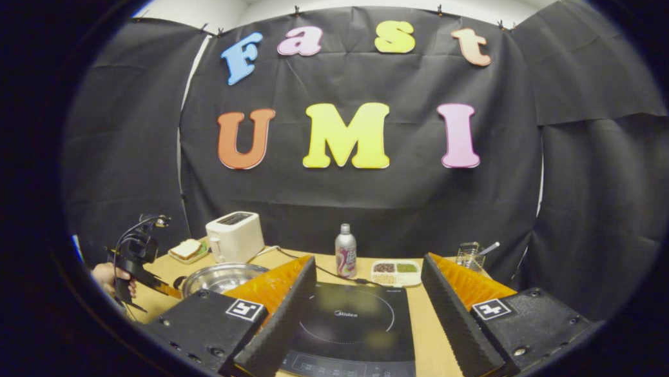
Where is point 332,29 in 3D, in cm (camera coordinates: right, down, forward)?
(-6.2, -96.1, 79.5)

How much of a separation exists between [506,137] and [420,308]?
822mm

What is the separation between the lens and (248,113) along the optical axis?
895 mm

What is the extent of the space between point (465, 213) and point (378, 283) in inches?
19.50

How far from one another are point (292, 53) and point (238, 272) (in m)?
1.10

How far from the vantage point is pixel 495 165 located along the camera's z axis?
0.66 metres

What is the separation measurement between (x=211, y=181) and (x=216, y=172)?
72 millimetres

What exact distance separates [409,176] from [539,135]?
2.286 feet

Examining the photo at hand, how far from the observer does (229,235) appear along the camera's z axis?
1.966 feet

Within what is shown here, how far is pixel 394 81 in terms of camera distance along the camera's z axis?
0.77 m

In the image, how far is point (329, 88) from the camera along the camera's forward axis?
2.758 ft

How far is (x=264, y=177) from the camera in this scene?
2.985 feet

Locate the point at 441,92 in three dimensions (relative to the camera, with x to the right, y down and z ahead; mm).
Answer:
(448, -470, 713)

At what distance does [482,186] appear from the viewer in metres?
0.69

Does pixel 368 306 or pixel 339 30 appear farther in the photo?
pixel 339 30

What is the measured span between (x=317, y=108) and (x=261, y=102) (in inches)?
11.58

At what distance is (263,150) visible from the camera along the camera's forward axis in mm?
892

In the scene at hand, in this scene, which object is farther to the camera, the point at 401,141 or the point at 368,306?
the point at 401,141

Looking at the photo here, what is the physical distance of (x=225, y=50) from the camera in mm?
912

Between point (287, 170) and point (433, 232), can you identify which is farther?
point (287, 170)

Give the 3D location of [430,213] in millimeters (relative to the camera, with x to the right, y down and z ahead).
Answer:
(385, 119, 767)
